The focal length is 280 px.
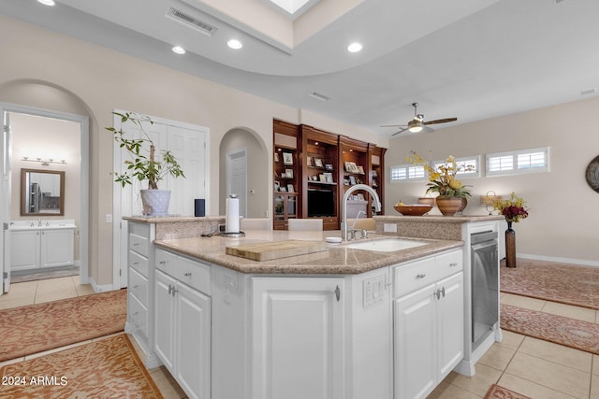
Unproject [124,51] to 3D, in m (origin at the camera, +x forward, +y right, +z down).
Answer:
(3.62, -2.31, -1.94)

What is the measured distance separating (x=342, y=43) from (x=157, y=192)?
244cm

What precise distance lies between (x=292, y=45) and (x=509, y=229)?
4925 millimetres

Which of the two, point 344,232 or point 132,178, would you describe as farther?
point 132,178

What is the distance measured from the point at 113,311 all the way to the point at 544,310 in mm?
4623

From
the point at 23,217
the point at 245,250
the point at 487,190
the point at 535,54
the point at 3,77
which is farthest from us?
the point at 487,190

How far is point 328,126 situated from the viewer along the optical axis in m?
6.44

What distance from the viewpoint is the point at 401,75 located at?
13.9 ft

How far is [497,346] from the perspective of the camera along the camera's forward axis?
90.4 inches

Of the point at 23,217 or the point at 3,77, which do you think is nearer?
the point at 3,77

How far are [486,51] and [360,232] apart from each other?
10.8 feet

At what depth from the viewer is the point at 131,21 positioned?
2.70 metres

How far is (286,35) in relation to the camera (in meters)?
3.12

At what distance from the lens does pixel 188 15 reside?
261 cm

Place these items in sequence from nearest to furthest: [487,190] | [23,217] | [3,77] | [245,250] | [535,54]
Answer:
1. [245,250]
2. [3,77]
3. [535,54]
4. [23,217]
5. [487,190]

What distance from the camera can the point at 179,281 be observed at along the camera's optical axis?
5.28 ft

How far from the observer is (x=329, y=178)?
6727 millimetres

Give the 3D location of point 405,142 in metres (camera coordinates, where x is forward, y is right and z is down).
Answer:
(7.94, 3.06, -1.65)

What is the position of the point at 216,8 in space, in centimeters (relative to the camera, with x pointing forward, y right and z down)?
(256, -77, -178)

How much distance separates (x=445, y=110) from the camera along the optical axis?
5844 millimetres

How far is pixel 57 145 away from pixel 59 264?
7.15 ft

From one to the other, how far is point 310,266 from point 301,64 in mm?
3095

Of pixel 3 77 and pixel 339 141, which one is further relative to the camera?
pixel 339 141
